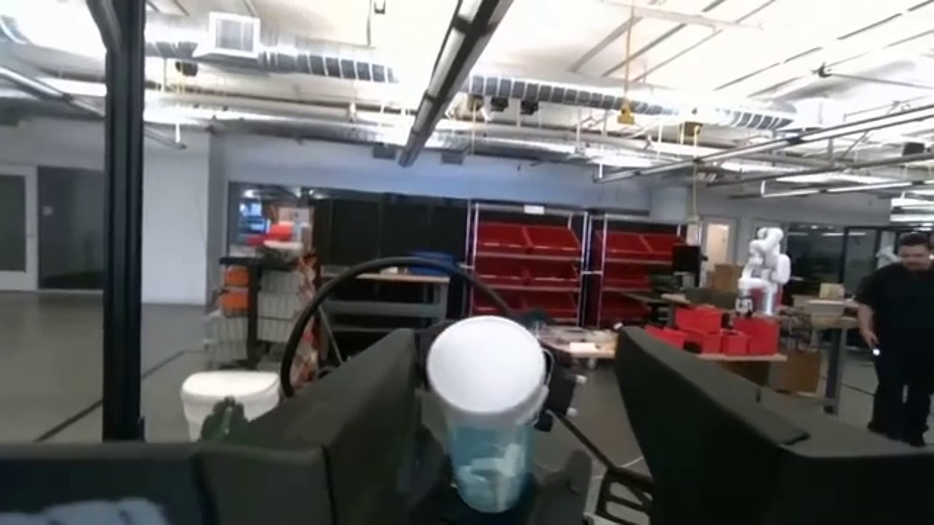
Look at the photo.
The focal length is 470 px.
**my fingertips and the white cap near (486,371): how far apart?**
12 millimeters

